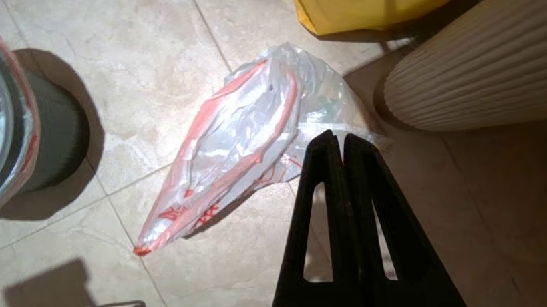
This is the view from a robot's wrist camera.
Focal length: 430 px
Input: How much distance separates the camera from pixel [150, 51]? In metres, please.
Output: Around 0.811m.
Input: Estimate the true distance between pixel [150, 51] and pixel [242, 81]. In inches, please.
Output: Around 7.9in.
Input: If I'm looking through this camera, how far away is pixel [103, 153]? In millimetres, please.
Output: Around 809mm.
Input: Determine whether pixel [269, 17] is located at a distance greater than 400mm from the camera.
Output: Yes.
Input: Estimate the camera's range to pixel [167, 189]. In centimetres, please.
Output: Around 62.8cm.
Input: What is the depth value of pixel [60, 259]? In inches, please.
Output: Around 31.7in.
